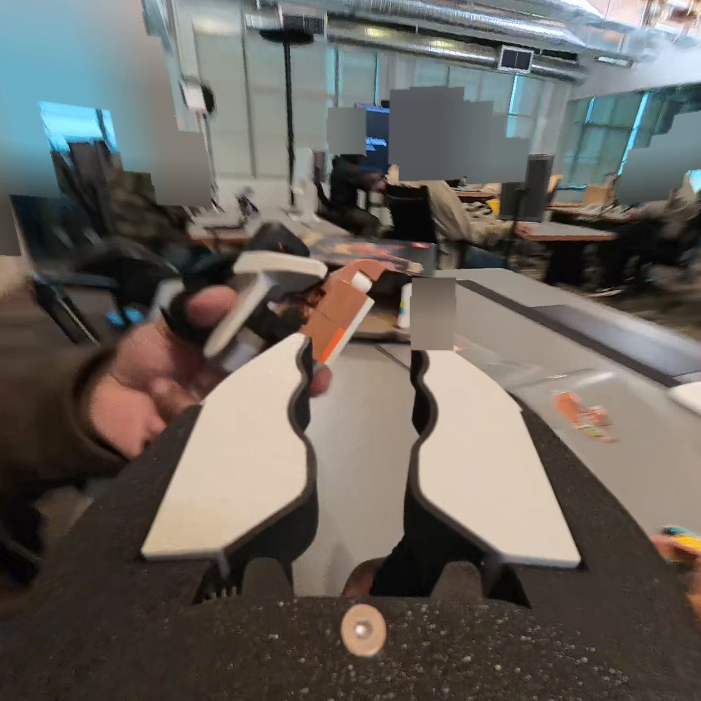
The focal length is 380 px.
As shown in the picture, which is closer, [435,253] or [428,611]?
[428,611]

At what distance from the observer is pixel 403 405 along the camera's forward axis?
374mm

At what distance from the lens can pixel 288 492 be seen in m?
0.072

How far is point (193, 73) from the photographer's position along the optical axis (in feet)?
16.841

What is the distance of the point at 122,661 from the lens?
0.046m

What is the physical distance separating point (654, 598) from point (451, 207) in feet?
7.342

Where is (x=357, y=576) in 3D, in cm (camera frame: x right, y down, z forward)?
(0.5, 12.7, 21.0)

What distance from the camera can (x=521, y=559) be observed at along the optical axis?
6.1cm

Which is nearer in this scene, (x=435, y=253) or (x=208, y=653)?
(x=208, y=653)

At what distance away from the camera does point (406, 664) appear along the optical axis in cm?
4.6

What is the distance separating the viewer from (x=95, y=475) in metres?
0.255

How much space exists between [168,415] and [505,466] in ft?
0.669

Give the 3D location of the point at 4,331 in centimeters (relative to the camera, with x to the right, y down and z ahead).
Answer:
(-214.8, -11.6, 248.6)

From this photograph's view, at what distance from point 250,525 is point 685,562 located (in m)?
0.252

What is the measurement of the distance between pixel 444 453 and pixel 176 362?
0.651 ft

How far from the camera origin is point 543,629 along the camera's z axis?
0.160ft

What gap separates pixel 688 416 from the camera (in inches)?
14.72

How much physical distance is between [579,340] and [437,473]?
22.12 inches

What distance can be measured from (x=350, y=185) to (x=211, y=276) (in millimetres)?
4371

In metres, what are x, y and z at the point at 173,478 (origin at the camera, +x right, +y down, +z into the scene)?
(-0.034, 0.025, 0.075)
